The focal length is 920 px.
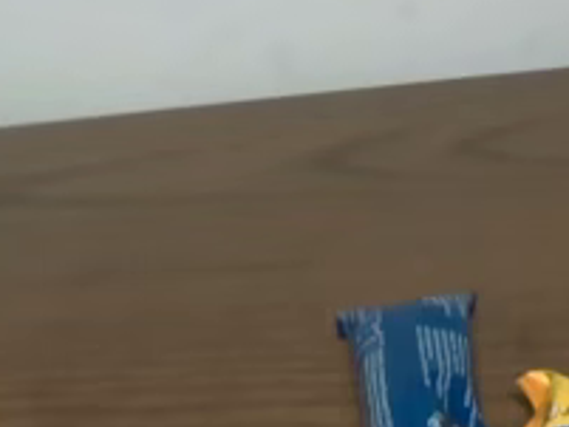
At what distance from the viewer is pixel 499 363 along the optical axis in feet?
1.171

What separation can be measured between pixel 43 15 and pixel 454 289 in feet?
1.164

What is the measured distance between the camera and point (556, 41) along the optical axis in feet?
1.935

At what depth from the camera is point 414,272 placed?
418 mm

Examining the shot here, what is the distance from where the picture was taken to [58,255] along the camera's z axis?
48.6 cm

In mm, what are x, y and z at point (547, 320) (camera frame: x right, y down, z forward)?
(110, 45, 374)

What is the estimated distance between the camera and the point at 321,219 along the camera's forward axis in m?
0.474

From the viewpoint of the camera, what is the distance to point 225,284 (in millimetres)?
437

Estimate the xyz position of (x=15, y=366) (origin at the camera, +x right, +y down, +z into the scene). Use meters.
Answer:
(-0.115, 0.066, 0.410)

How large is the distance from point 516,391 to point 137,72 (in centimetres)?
38.1

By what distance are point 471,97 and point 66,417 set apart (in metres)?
0.323

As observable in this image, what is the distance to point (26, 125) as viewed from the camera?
0.640 m

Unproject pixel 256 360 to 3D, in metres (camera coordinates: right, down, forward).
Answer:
(-0.011, 0.061, 0.385)

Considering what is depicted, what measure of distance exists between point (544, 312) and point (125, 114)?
0.357m

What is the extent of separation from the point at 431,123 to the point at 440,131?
0.014m

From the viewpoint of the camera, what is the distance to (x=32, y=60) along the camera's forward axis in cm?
63.5

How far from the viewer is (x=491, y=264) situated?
414 millimetres
